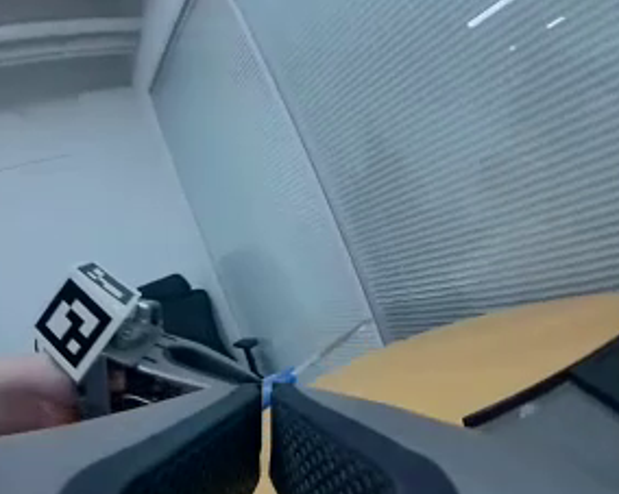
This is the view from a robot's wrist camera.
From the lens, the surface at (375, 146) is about 37 inches away.
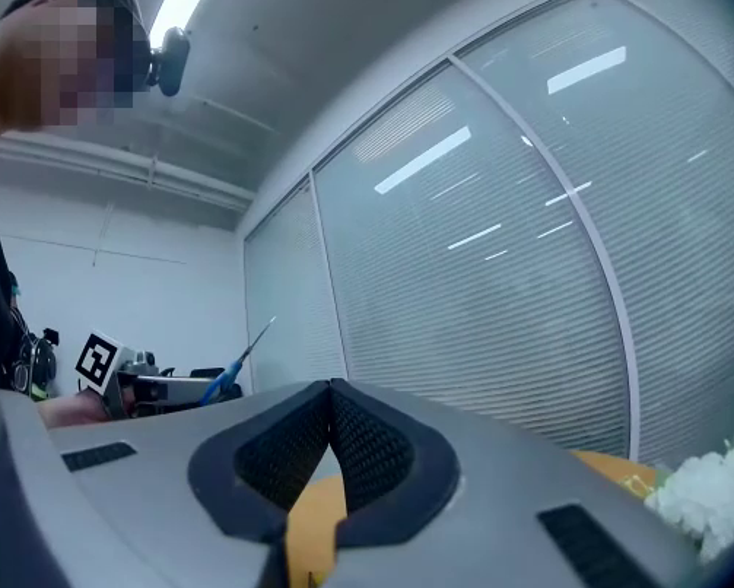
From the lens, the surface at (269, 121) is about 70 inches away.
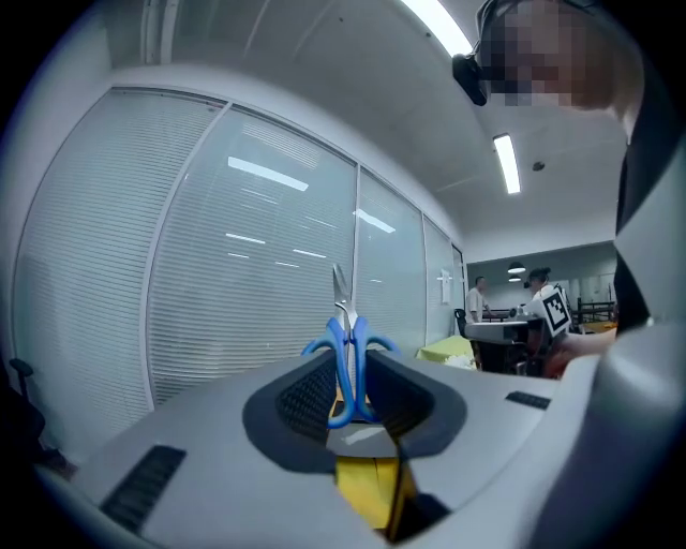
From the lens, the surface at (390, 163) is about 65 inches away.
